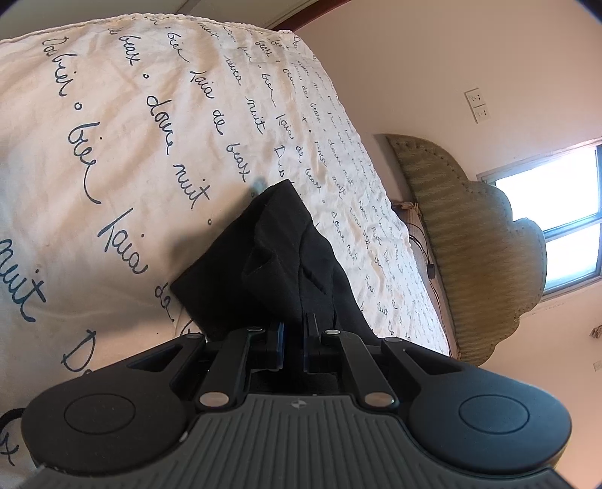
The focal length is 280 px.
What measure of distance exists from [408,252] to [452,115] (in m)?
0.90

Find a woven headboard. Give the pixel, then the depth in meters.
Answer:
(470, 240), 1.404 meters

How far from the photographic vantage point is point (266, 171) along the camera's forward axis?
0.27 metres

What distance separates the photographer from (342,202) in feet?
1.39

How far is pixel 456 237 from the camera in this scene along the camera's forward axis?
1.43 meters

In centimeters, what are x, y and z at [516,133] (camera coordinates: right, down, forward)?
(114.6, -61.5, 102.0)

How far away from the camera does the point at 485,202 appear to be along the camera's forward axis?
1.25m

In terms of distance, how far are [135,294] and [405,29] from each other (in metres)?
1.48

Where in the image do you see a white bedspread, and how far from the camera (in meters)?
(113, 150), 0.135 meters

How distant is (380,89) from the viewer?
1172 mm

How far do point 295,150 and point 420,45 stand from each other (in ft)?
4.00

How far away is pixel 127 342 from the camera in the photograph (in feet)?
0.42

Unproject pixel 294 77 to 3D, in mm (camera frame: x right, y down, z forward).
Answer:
(-2, -281, 389)

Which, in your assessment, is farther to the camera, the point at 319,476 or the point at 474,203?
the point at 474,203

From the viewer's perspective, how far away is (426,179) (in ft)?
4.31

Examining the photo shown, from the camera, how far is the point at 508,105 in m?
0.96

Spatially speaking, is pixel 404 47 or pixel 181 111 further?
pixel 404 47

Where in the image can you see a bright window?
(557,210)

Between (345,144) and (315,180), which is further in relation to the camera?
(345,144)

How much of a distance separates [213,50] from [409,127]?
49.85 inches
